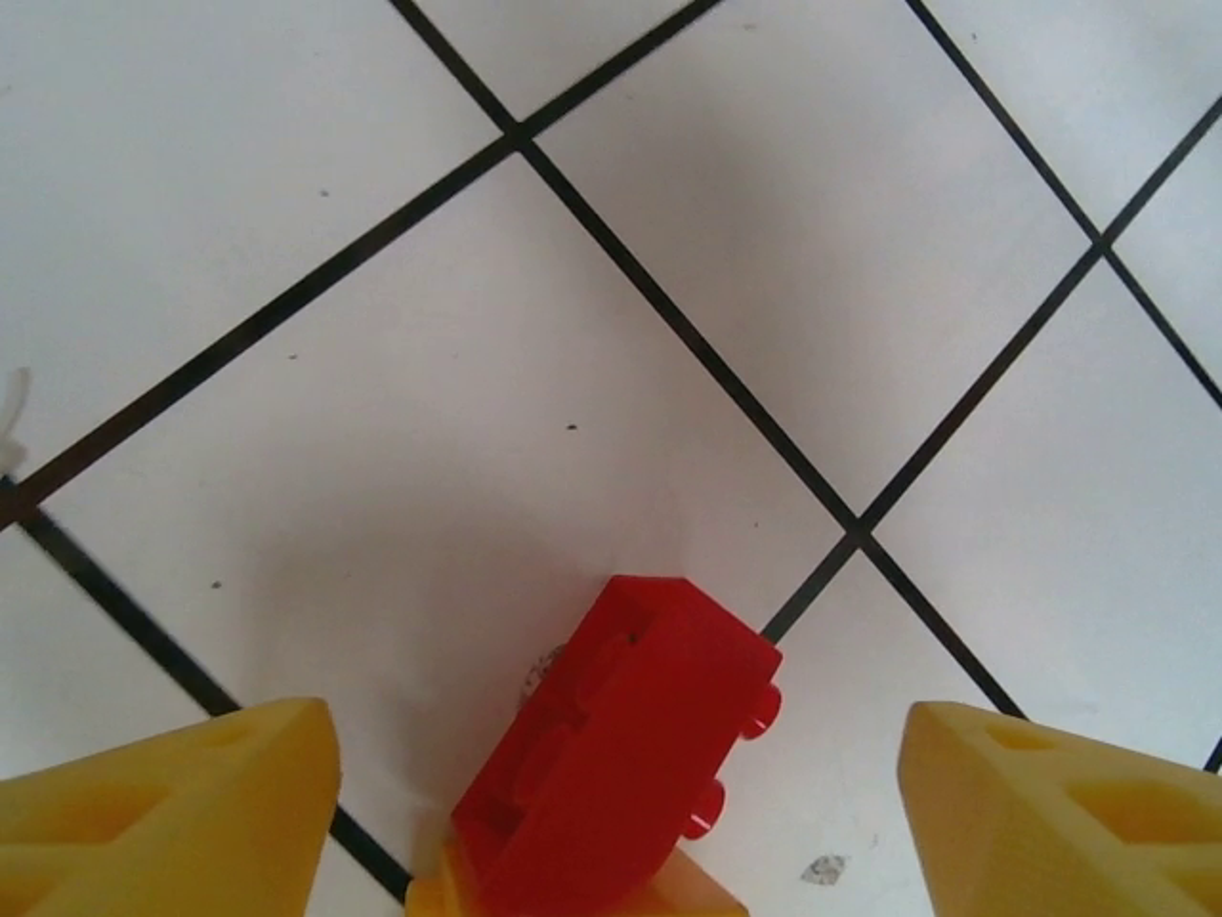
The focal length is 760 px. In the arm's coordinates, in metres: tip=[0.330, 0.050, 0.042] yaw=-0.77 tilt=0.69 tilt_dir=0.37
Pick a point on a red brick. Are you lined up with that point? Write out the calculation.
Red brick: at (619, 757)
Where the gripper would land, going straight down: (603, 729)
Error right in the image: about 0.002 m
Error up in the image: about -0.004 m
Image right, in the arm's axes = (cos(yaw), sin(yaw)) = (cos(-0.77), sin(-0.77)) = (0.718, -0.696)
Image up, in the arm's axes = (-sin(yaw), cos(yaw)) = (0.696, 0.718)
Move = error right * image right + error up * image up = 0.002 * (0.718, -0.696) + (-0.004) * (0.696, 0.718) = (-0.001, -0.004) m
Goal = tip + move = (0.330, 0.050) + (-0.001, -0.004) = (0.329, 0.046) m
Distance to move = sqrt((-0.001)^2 + (-0.004)^2) = 0.004 m
Lined up (within 0.02 m)? 0.004 < 0.02, so yes
